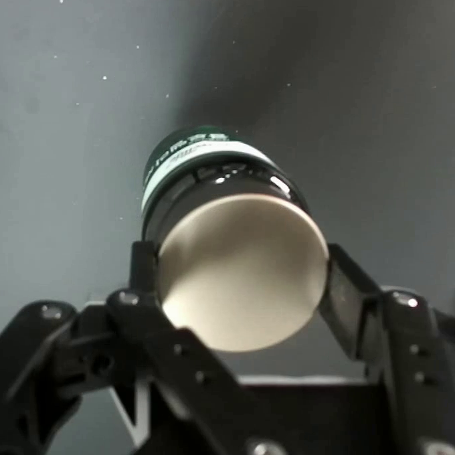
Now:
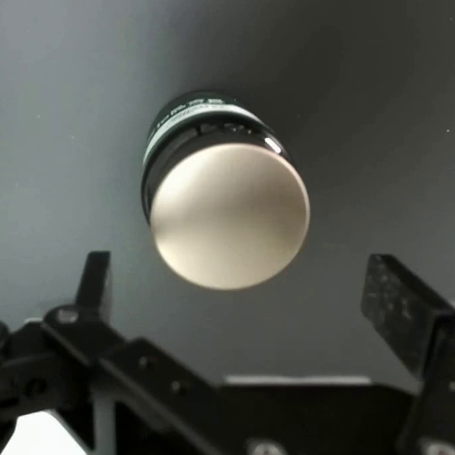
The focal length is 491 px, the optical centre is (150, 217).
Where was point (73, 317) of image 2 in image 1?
on the gripper
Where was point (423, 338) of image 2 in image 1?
on the gripper
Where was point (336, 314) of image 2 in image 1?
hidden
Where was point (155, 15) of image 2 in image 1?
[130, 229]
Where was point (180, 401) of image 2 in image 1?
on the gripper
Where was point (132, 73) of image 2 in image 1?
[120, 264]
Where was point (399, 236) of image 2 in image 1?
[323, 345]
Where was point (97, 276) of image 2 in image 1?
on the gripper
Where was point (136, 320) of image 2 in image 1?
hidden
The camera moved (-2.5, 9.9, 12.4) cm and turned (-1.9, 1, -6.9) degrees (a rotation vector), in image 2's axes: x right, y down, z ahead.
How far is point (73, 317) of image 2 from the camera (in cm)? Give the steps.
In image 1: it moves with the camera, so can't triangulate
Estimated depth: about 11.6 cm
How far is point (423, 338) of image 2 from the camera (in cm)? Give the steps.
In image 1: it moves with the camera, so can't triangulate
Estimated depth: about 12.9 cm
